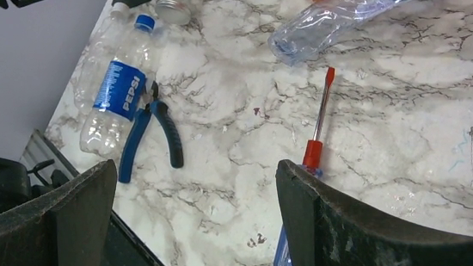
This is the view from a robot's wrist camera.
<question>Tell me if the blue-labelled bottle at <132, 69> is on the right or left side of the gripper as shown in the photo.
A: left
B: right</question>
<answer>A</answer>
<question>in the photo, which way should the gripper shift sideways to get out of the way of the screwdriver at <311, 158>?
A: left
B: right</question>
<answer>A</answer>
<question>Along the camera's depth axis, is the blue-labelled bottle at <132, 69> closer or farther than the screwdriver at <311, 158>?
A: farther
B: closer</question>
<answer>A</answer>
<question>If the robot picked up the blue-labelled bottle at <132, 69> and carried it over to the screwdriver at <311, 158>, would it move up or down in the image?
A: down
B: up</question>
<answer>A</answer>
